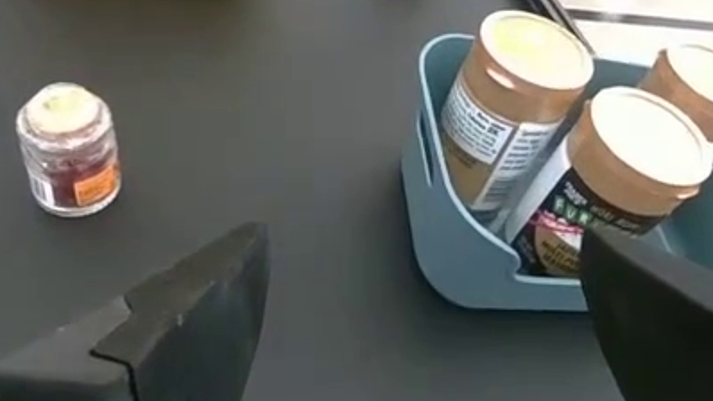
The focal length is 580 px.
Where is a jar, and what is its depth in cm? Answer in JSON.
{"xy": [67, 133], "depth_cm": 24.9}
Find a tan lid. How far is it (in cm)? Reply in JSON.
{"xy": [536, 49], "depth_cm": 27.9}
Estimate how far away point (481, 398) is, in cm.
27.5
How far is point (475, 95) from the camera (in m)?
0.282
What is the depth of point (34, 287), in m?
0.257
